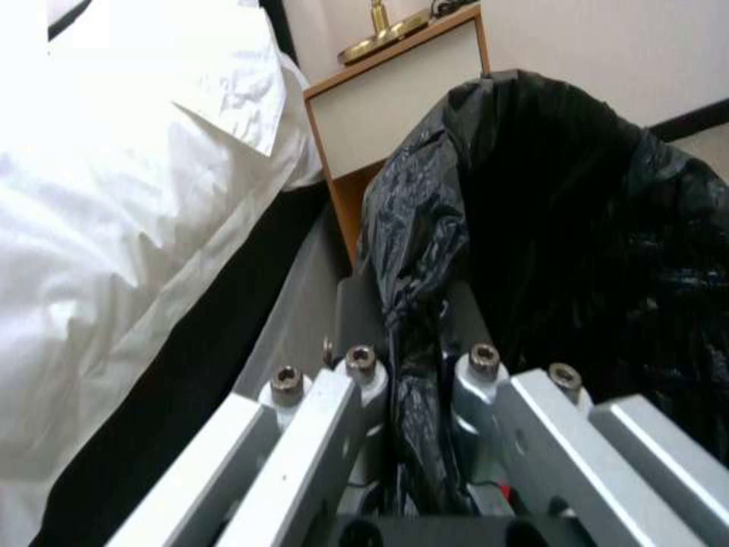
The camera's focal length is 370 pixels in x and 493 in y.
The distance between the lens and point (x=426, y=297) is 10.8 centimeters.
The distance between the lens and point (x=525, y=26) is 96.3 centimeters.
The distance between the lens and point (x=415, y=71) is 75.8 centimeters.
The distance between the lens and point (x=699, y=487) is 6.1 centimeters.
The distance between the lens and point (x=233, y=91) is 54.8 centimeters.
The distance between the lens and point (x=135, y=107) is 45.7 centimeters.
